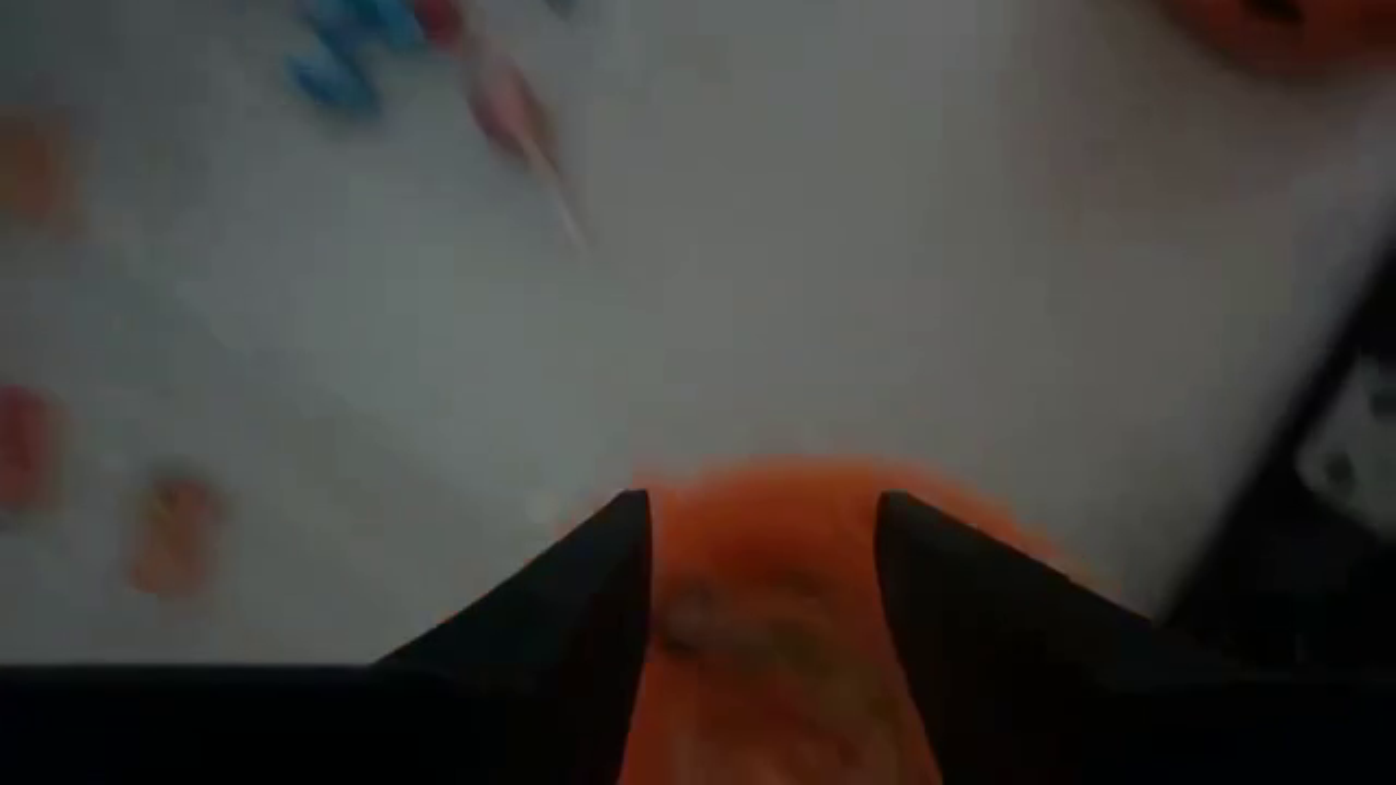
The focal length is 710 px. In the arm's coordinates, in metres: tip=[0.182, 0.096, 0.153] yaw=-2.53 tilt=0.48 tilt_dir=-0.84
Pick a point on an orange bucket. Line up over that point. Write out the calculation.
Orange bucket: at (768, 572)
Where the gripper would land: (758, 495)
Offset right in the picture ≈ 0.003 m
Offset up in the picture ≈ -0.028 m
Picture right, in the arm's axes = (cos(yaw), sin(yaw)) = (cos(-2.53), sin(-2.53)) = (-0.819, -0.574)
Picture up, in the arm's axes = (-sin(yaw), cos(yaw)) = (0.574, -0.819)
Move = offset right × picture right + offset up × picture up = 0.003 × (-0.819, -0.574) + (-0.028) × (0.574, -0.819) = (-0.019, 0.021) m
New position = tip + move = (0.182, 0.096) + (-0.019, 0.021) = (0.163, 0.117) m
Length of the move = √((-0.019)² + 0.021²) = 0.028 m
Lined up before the move (within 0.02 m)? 0.028 ≥ 0.02, so no
